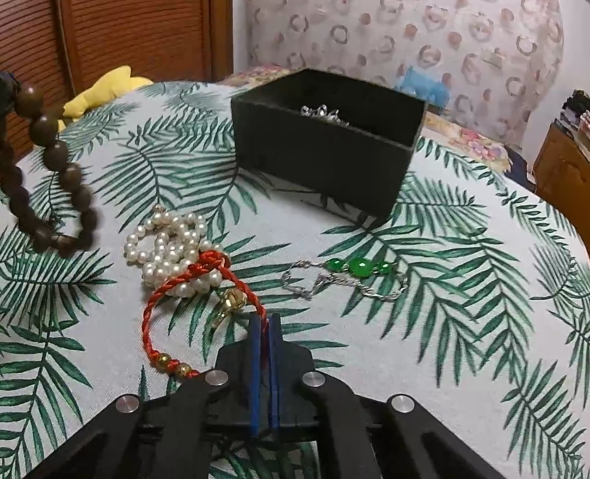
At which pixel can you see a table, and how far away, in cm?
(474,356), 12.6 cm

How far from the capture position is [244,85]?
3.704ft

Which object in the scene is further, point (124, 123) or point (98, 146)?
point (124, 123)

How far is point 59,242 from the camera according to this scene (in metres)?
0.108

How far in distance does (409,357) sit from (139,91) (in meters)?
0.494

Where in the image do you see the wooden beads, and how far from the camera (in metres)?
[35,172], 0.215 metres

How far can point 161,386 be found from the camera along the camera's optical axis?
0.106 metres

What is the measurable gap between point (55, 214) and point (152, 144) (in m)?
0.116

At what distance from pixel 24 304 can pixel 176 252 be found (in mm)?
117

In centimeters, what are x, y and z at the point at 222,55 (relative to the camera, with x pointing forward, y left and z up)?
(123.3, 34.9, 97.4)

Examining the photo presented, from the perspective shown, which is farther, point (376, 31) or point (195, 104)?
point (376, 31)

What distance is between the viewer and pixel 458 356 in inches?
4.96

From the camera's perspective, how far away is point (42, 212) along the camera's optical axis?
173 mm

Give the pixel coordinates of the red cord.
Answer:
(183, 306)

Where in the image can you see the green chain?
[354,273]

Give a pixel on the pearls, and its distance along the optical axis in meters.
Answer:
[169,255], 0.140 meters

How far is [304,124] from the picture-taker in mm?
169

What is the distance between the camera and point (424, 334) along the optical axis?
0.443 feet

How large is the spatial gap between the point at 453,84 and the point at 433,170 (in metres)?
1.870

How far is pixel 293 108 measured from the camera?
26.3 cm

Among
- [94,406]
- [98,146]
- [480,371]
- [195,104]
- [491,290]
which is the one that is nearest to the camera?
[94,406]

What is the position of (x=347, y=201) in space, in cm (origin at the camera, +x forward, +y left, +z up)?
(19.6, -3.7, 2.7)
